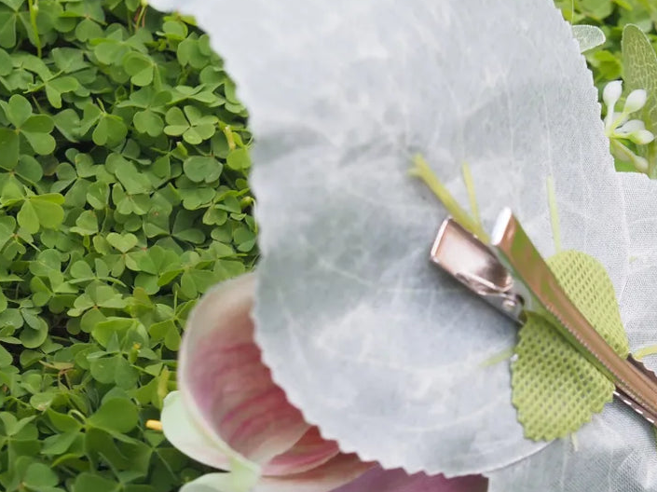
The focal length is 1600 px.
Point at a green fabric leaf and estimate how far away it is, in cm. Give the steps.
Position in the image: (559, 362)
Endpoints: (541, 439), (594, 258)
Size in the image = sqrt((594 - 541)**2 + (439 - 258)**2) = 189 px
Actual size ~ 3.0 cm
Distance = focal length * actual size / size in the image = 1600 * 3.0 / 189 = 25.4 cm
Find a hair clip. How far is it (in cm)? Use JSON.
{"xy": [549, 300], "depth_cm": 24.3}
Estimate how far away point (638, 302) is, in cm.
27.5
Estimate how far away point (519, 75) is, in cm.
25.0
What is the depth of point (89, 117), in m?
0.31
